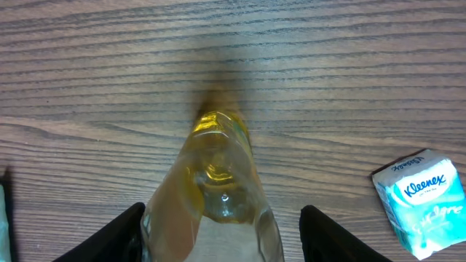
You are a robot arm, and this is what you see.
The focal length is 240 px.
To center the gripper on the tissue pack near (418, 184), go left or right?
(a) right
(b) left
(a) right
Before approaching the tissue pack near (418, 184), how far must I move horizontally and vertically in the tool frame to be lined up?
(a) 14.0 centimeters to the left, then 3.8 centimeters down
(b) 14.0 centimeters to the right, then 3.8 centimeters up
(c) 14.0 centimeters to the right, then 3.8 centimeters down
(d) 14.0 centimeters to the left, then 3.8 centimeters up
(c) 14.0 centimeters to the right, then 3.8 centimeters down
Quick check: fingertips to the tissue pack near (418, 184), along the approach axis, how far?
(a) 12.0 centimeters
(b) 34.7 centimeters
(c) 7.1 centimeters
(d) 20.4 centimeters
(c) 7.1 centimeters
